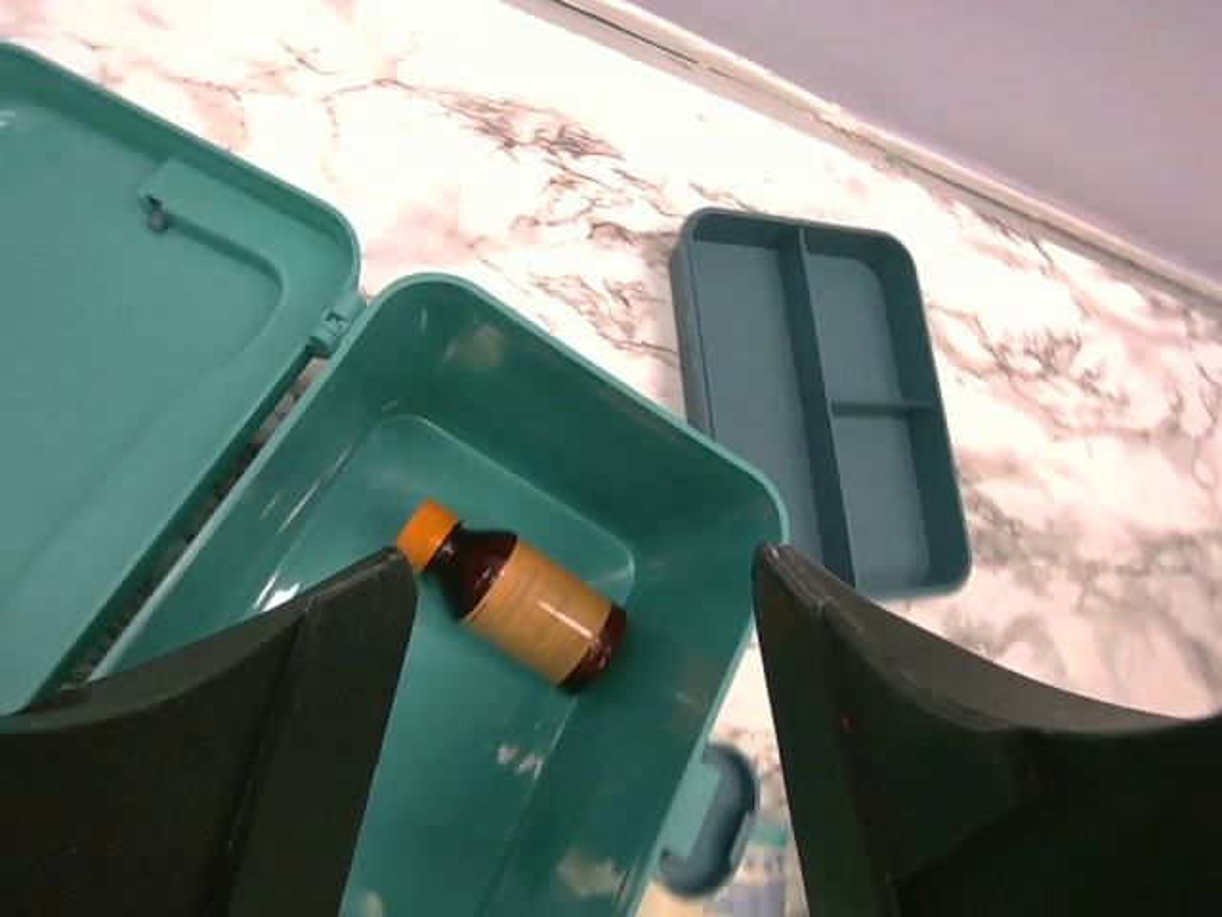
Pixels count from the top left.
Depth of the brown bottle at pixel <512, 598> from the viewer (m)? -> About 0.297 m
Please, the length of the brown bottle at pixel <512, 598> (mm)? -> About 98 mm
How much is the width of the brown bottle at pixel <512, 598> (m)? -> About 0.040 m
